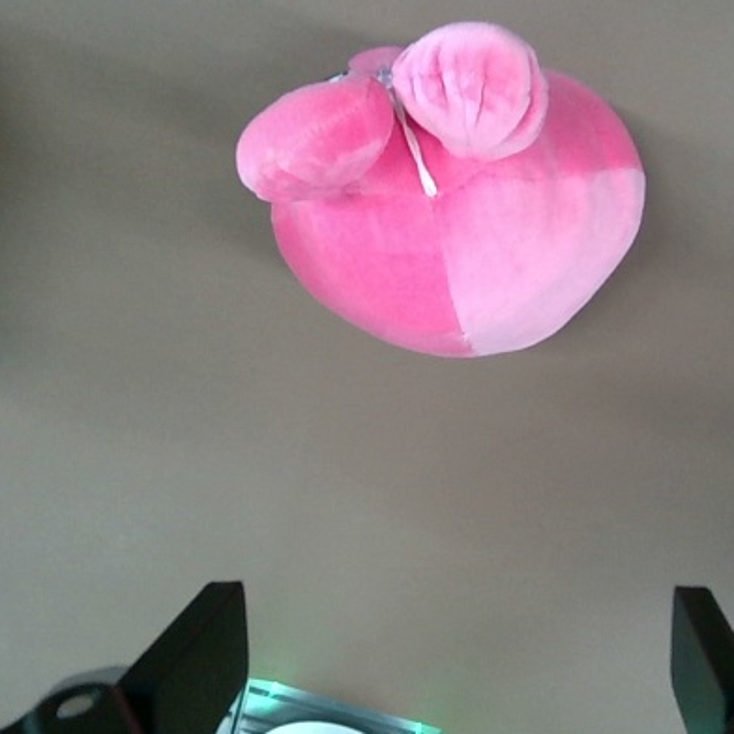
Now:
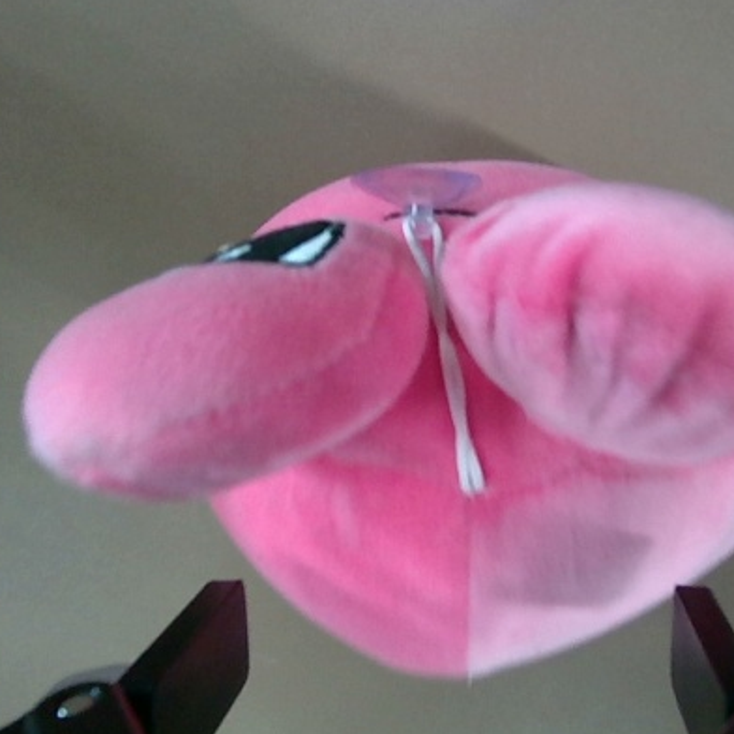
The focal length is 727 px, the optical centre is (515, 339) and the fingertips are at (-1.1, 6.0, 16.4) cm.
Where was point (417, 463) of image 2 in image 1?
[404, 189]
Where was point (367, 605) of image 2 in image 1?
[397, 278]
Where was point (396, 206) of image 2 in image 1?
[372, 68]
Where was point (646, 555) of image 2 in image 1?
[532, 227]
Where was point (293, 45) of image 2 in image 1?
[297, 15]
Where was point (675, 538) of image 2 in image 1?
[542, 214]
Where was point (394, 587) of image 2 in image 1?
[405, 258]
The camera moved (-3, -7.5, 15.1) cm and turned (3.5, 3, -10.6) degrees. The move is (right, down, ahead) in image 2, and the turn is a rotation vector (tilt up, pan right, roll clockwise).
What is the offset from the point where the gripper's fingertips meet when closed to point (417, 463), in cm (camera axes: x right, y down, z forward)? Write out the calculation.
Match in image 1: (404, 189)
Lens distortion: small
Corrected for the turn = (404, 189) rotated by (-3.5, -3, 10.6) degrees = (392, 212)
Shift in y = 212 - 463 = -251 px
Pixels from centre = 212 - 339 = -127 px
Depth = (focal length * move down - pixels from centre * move ahead) / shift = (727 * (-7.5) - (-127) * 15.1) / (-251) = (-5452.5 - (-1917.7)) / (-251) = -3534.8 / (-251) = 14.1 cm
Right of the camera = (x - centre x) * depth / focal length = (417 - 515) * 14.1 / 727 = -1.9 cm
Down from the camera = (y - centre y) * depth / focal length = (463 - 339) * 14.1 / 727 = 2.4 cm
From the fingertips = (right, down, depth) - fingertips = (-1.9, 2.4, 14.1) - (-1.1, 6.0, 16.4) = (-0.8, -3.6, -2.3) cm
If I closed now, would that point be between the fingertips? no
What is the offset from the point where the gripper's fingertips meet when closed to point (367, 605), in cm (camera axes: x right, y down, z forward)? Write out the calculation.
Match in image 1: (397, 278)
Lens distortion: small
Corrected for the turn = (397, 278) rotated by (-3.5, -3, 10.6) degrees = (368, 298)
Shift in y = 298 - 605 = -307 px
Pixels from centre = 298 - 339 = -41 px
Depth = (focal length * move down - pixels from centre * move ahead) / shift = (727 * (-7.5) - (-41) * 15.1) / (-307) = (-5452.5 - (-619.1)) / (-307) = -4833.4 / (-307) = 15.7 cm
Right of the camera = (x - centre x) * depth / focal length = (367 - 515) * 15.7 / 727 = -3.2 cm
Down from the camera = (y - centre y) * depth / focal length = (605 - 339) * 15.7 / 727 = 5.7 cm
From the fingertips = (right, down, depth) - fingertips = (-3.2, 5.7, 15.7) - (-1.1, 6.0, 16.4) = (-2.1, -0.3, -0.7) cm
If I closed now, would that point be between the fingertips? maybe
